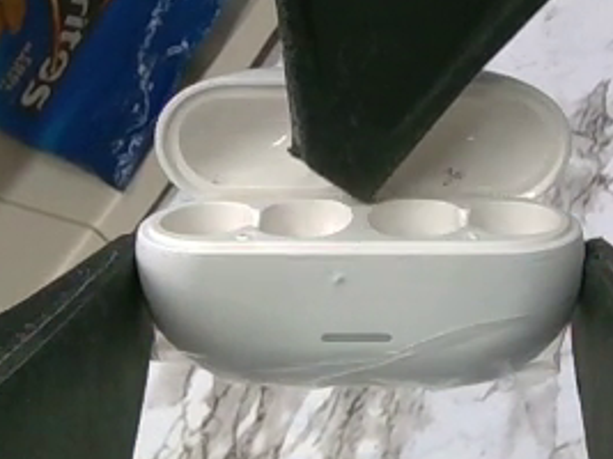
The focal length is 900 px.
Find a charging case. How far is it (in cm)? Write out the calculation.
Location: (276, 278)
Endpoints: (141, 226), (579, 231)
Apparent size = √((579 - 141)² + (231 - 226)²) = 438 px
Real size ≈ 6.4 cm
Depth = focal length × real size / apparent size = 900 × 6.4 / 438 = 13.2 cm
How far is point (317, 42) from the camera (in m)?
0.125
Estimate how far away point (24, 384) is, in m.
0.094
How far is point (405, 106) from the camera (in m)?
0.129
